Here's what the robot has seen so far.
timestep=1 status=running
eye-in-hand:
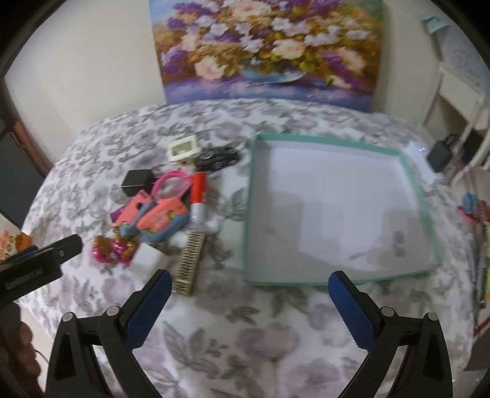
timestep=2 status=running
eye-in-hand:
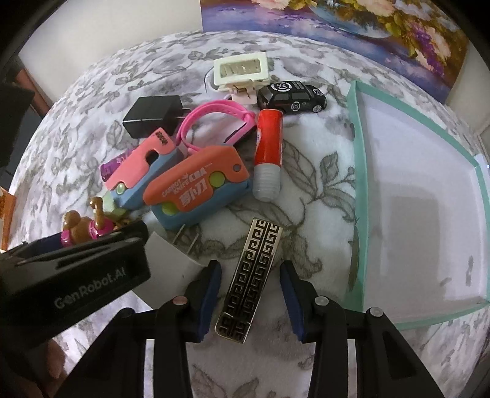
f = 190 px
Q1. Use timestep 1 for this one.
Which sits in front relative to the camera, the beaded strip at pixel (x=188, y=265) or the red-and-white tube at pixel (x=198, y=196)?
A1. beaded strip

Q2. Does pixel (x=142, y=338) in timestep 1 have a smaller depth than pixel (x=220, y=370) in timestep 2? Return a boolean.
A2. true

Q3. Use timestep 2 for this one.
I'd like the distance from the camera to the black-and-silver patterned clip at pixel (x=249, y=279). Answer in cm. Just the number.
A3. 10.9

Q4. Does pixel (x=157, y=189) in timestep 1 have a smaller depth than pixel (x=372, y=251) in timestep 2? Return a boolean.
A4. false

